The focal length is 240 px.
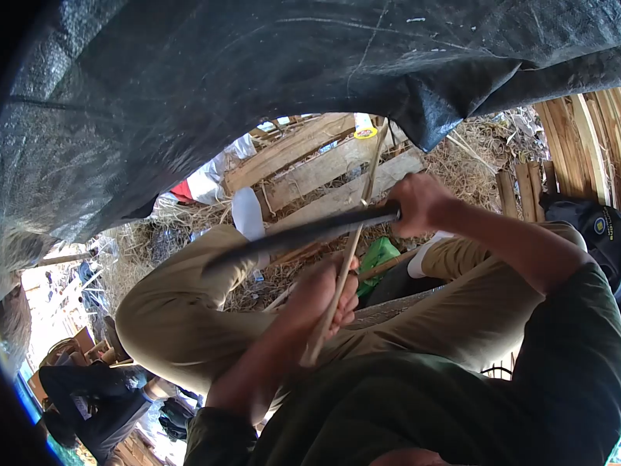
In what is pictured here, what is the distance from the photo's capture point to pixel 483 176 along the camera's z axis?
0.91 metres

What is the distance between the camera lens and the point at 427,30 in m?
0.16

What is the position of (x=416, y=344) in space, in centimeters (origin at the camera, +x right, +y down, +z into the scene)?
(18.6, 20.8, 37.1)

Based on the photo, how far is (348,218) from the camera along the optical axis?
340mm

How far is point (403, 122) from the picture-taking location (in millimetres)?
457

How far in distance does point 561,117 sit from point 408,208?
0.62 meters

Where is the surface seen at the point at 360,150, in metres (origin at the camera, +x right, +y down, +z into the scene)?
(0.161, -0.271, 0.741)

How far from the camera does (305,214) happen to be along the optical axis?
2.520 feet

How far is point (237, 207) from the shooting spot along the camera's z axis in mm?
749

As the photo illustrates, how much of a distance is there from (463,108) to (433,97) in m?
0.07

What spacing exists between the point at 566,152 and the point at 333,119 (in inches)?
30.29

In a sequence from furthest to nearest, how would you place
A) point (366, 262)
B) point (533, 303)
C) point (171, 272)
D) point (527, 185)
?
point (366, 262) > point (527, 185) > point (171, 272) > point (533, 303)

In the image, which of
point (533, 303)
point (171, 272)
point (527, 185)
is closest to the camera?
point (533, 303)

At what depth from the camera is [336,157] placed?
2.436 feet

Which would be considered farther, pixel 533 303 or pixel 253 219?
pixel 253 219

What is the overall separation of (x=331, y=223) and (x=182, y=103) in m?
0.25

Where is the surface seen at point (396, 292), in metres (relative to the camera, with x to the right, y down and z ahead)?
(0.274, 0.195, 0.723)

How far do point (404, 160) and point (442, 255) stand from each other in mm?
336

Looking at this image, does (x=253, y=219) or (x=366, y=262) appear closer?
(x=253, y=219)

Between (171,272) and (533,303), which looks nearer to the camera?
(533,303)

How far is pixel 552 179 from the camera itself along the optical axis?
0.45 m

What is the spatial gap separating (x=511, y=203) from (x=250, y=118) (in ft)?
2.32

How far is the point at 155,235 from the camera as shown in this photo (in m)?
1.34
